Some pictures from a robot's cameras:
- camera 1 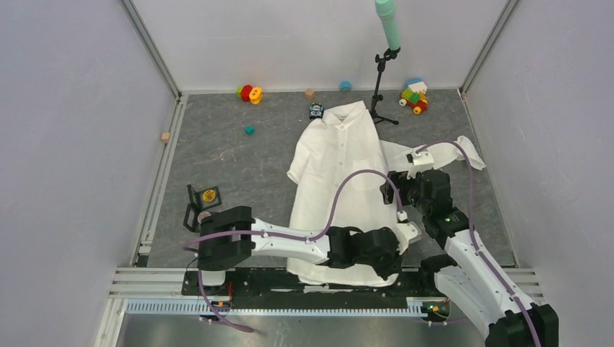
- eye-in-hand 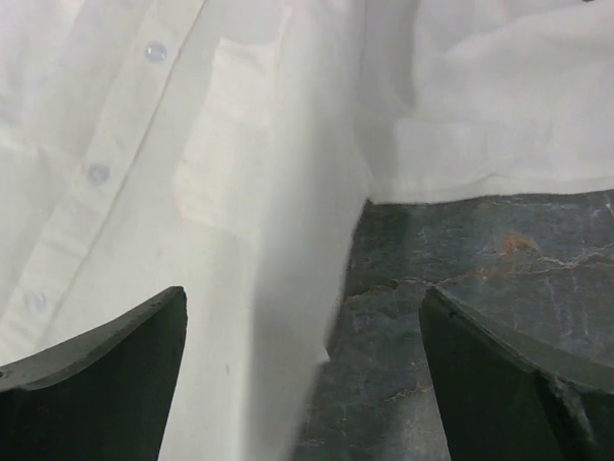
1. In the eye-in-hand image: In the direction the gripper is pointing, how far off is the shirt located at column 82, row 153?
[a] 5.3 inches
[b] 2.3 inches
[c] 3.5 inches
a
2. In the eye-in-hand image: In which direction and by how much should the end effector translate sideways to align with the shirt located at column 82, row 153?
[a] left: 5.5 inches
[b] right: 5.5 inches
a
